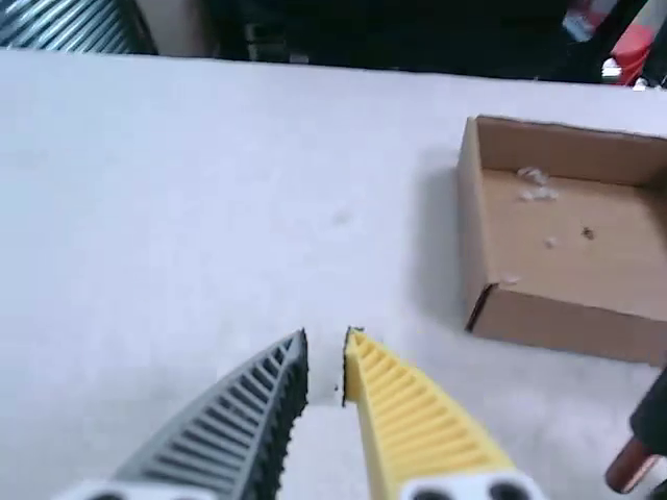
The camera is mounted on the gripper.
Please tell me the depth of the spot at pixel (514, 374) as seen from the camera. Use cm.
24.3
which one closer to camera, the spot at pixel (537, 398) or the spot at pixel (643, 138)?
spot at pixel (537, 398)
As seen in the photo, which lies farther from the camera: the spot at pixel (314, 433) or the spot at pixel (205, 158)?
spot at pixel (205, 158)
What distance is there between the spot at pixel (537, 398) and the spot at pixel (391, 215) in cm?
14.8
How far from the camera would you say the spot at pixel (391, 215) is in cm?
32.6
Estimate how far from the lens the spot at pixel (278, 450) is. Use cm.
9.6
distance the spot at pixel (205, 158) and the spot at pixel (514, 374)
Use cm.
26.6
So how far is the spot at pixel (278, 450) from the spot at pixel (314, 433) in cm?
13.1
